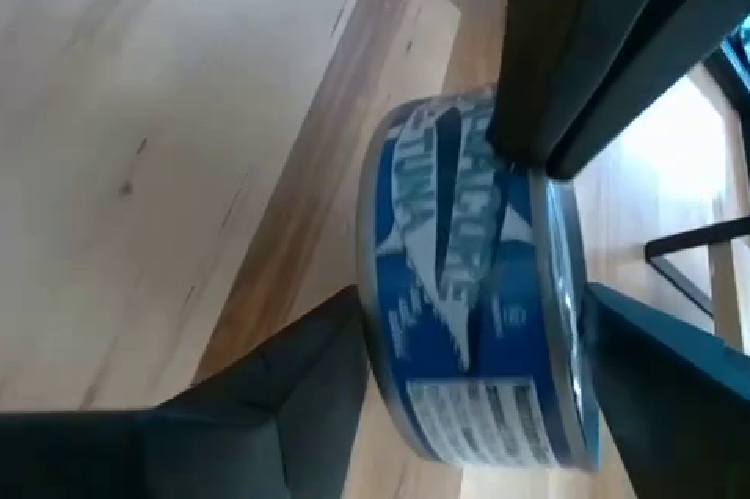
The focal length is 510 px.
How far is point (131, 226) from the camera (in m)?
0.111
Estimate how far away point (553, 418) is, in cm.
8.3
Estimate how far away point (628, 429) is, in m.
0.084
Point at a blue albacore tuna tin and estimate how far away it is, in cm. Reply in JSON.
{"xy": [471, 258], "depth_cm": 8.2}
